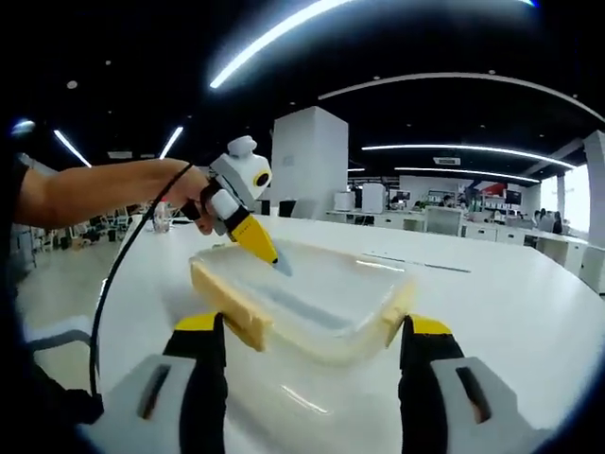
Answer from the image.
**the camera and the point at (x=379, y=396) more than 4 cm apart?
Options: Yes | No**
Yes

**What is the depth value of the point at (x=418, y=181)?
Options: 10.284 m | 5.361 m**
5.361 m

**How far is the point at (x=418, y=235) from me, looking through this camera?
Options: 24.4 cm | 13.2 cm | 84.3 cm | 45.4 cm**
84.3 cm

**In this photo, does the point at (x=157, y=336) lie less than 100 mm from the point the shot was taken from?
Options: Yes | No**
No

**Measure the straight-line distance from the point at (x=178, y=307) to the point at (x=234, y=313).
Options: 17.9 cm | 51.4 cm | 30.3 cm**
17.9 cm

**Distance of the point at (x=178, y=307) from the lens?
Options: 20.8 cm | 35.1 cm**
20.8 cm

